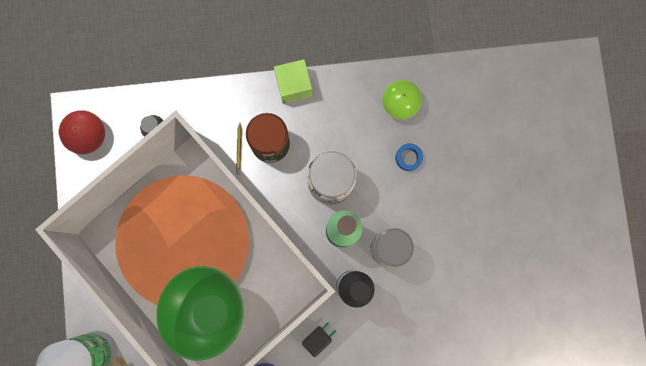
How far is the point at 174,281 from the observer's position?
117.8 centimetres

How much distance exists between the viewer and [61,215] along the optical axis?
3.755 feet

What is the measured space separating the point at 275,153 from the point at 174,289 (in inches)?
11.47

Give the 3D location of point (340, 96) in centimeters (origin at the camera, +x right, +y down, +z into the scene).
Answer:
(3.4, -16.6, 134.0)

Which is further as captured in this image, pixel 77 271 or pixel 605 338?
pixel 605 338

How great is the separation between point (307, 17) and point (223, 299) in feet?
3.792

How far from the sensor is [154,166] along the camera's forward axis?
51.46 inches

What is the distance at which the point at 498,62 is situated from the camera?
1351 mm

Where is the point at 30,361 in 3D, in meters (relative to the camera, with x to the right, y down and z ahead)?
(-0.832, 0.509, 1.982)

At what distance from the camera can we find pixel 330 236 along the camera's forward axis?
116.4 cm

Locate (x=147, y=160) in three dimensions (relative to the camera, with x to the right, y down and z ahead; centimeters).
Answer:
(-31.4, -4.0, 124.4)

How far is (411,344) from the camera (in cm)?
128.8

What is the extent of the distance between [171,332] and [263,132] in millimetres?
375

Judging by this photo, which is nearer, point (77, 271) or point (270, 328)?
point (77, 271)

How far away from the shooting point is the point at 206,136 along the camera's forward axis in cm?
132.8

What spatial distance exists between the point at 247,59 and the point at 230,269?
96.7cm

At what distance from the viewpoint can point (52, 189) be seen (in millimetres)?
2039

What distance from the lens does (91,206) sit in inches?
48.10

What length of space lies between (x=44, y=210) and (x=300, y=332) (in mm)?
1089

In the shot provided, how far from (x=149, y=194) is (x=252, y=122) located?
0.246 metres
